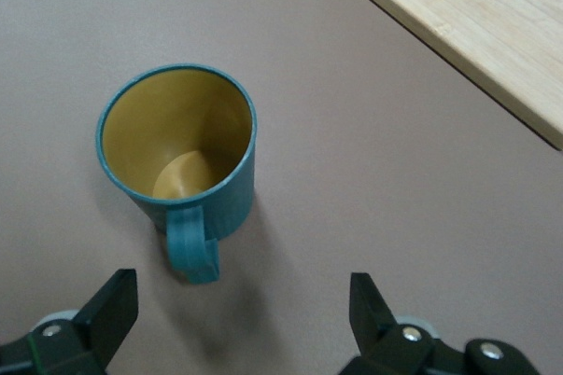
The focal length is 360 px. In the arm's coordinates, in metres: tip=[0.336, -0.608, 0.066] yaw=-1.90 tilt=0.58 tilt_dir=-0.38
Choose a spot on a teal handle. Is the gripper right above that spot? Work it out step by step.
Teal handle: pixel (192, 253)
Where the gripper would land: (248, 308)
Offset right in the picture ≈ -0.024 m
Offset up in the picture ≈ 0.017 m
Picture right, in the arm's axes = (cos(yaw), sin(yaw)) = (cos(-1.90), sin(-1.90)) = (-0.323, -0.946)
Picture up, in the arm's axes = (-sin(yaw), cos(yaw)) = (0.946, -0.323)
Move = offset right * picture right + offset up * picture up = -0.024 * (-0.323, -0.946) + 0.017 * (0.946, -0.323) = (0.024, 0.017) m
New position = tip + move = (0.336, -0.608) + (0.024, 0.017) = (0.360, -0.591) m
Distance to move = sqrt(0.024^2 + 0.017^2) = 0.029 m
Lined up (within 0.02 m)? 0.029 >= 0.02, so no
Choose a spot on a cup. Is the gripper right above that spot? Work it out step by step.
Cup: pixel (175, 132)
Where the gripper would land: (248, 308)
Offset right in the picture ≈ -0.051 m
Offset up in the picture ≈ 0.112 m
Picture right, in the arm's axes = (cos(yaw), sin(yaw)) = (cos(-1.90), sin(-1.90)) = (-0.323, -0.946)
Picture up, in the arm's axes = (-sin(yaw), cos(yaw)) = (0.946, -0.323)
Move = offset right * picture right + offset up * picture up = -0.051 * (-0.323, -0.946) + 0.112 * (0.946, -0.323) = (0.122, 0.012) m
New position = tip + move = (0.336, -0.608) + (0.122, 0.012) = (0.458, -0.596) m
Distance to move = sqrt(0.122^2 + 0.012^2) = 0.123 m
Lined up (within 0.02 m)? 0.123 >= 0.02, so no
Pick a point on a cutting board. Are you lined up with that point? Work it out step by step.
Cutting board: pixel (491, 18)
Where the gripper would land: (248, 308)
Offset right in the picture ≈ 0.231 m
Offset up in the picture ≈ 0.250 m
Picture right, in the arm's axes = (cos(yaw), sin(yaw)) = (cos(-1.90), sin(-1.90)) = (-0.323, -0.946)
Picture up, in the arm's axes = (-sin(yaw), cos(yaw)) = (0.946, -0.323)
Move = offset right * picture right + offset up * picture up = 0.231 * (-0.323, -0.946) + 0.250 * (0.946, -0.323) = (0.162, -0.299) m
New position = tip + move = (0.336, -0.608) + (0.162, -0.299) = (0.498, -0.907) m
Distance to move = sqrt(0.162^2 + (-0.299)^2) = 0.340 m
Lined up (within 0.02 m)? 0.340 >= 0.02, so no
